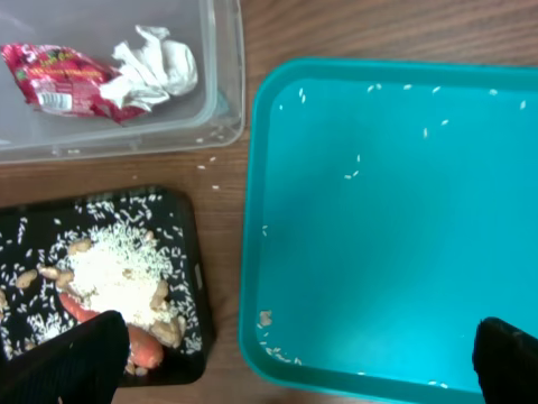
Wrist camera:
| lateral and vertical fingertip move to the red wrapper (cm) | left: 22.6; up: 3.2 |
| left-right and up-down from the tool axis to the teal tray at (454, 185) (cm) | right: 13.3; down: 5.4 |
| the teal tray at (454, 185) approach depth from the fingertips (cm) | 22.2 |
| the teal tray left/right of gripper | right |
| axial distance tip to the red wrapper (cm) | 28.1 |
